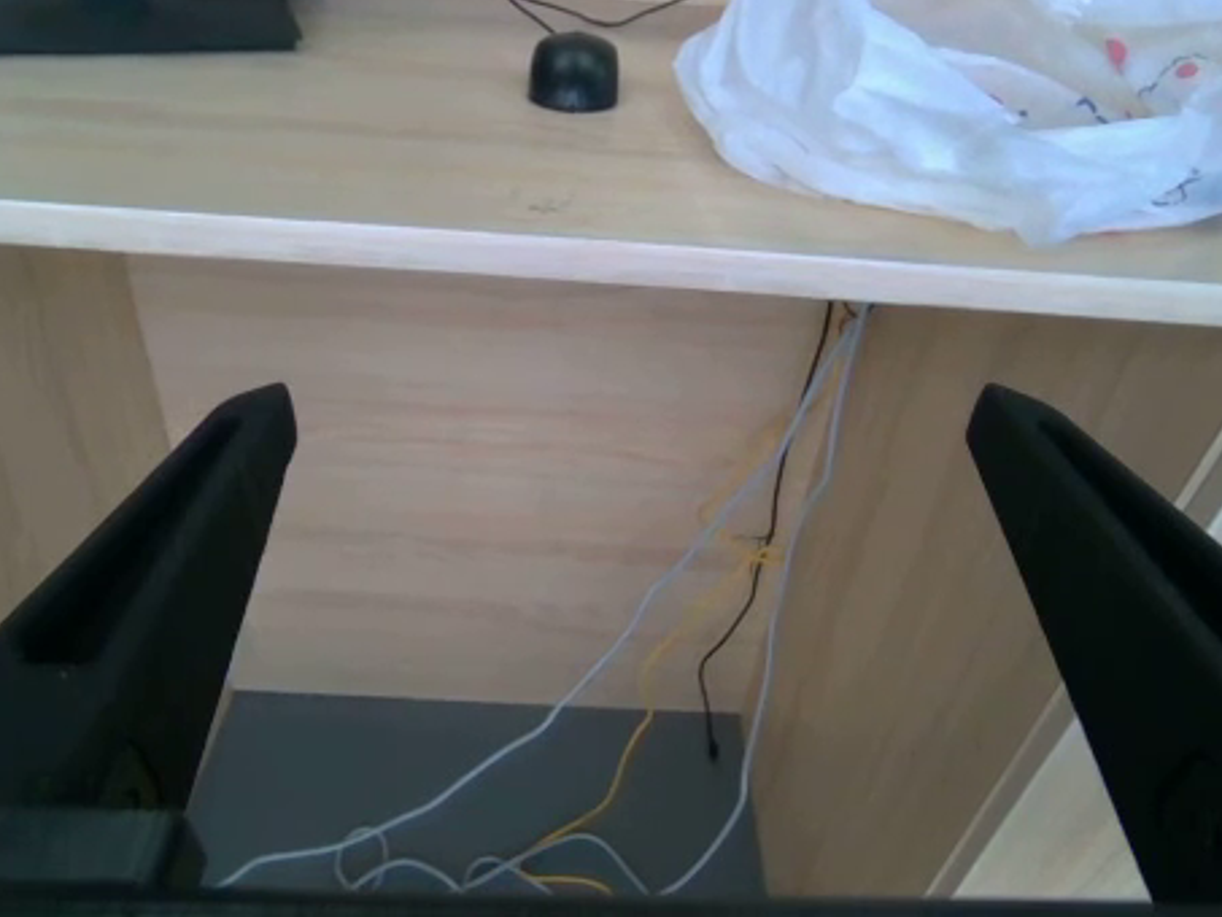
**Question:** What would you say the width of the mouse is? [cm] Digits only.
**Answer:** 4.9

